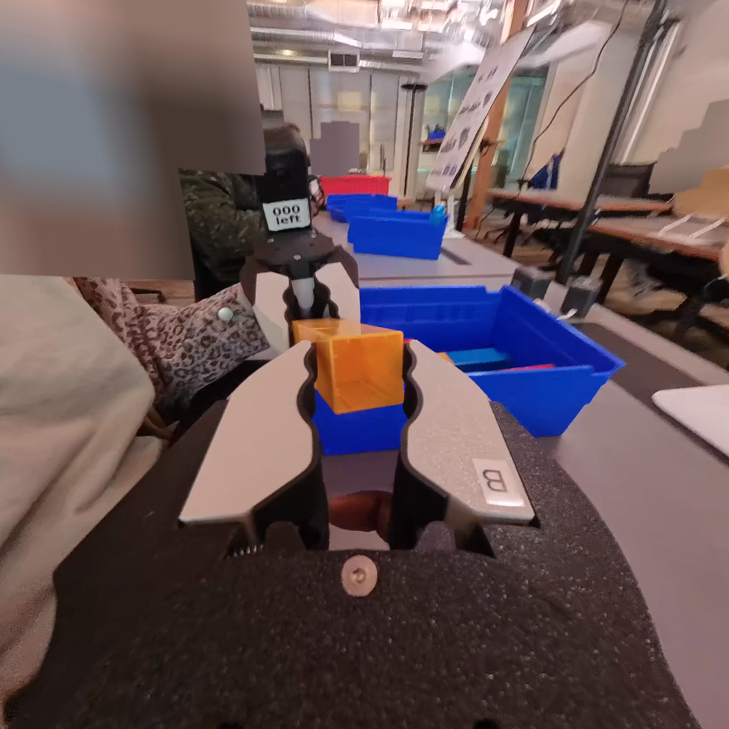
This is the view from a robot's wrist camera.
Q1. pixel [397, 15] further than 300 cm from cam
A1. yes

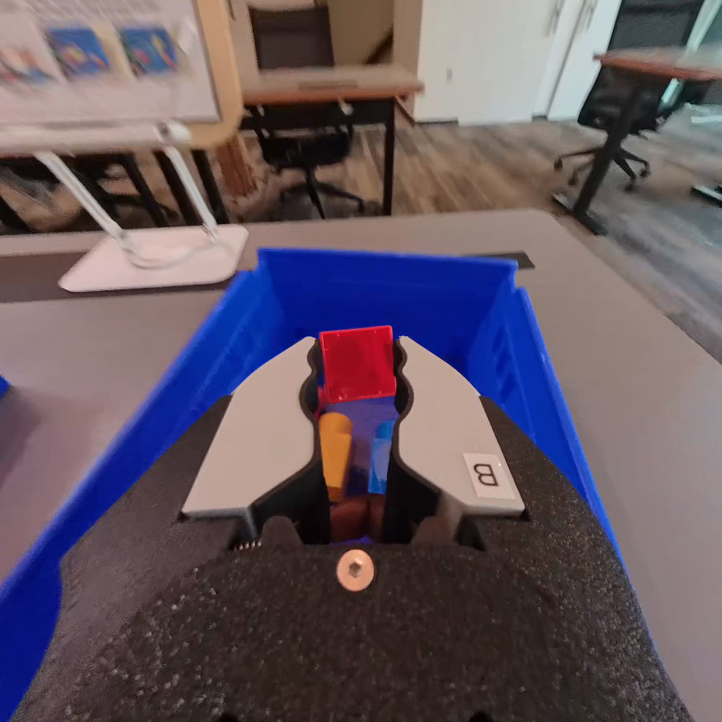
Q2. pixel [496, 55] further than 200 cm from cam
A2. yes

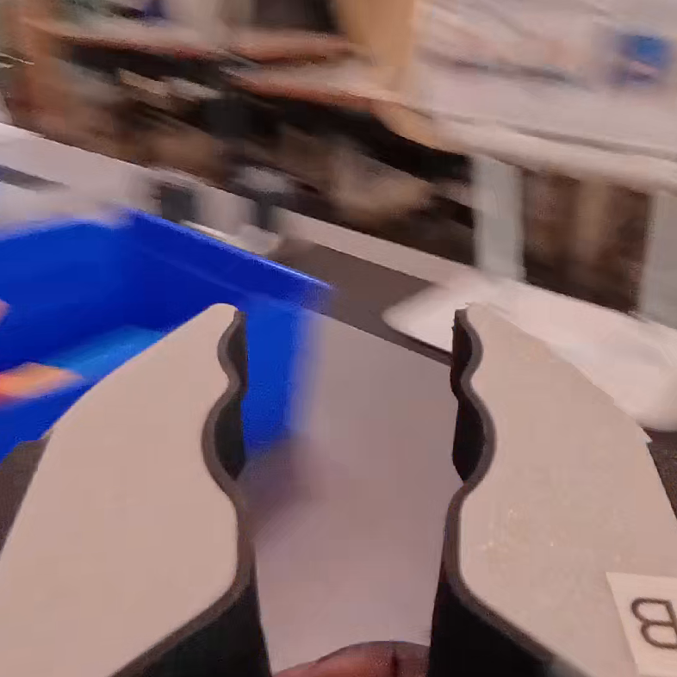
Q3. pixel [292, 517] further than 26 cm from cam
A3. yes

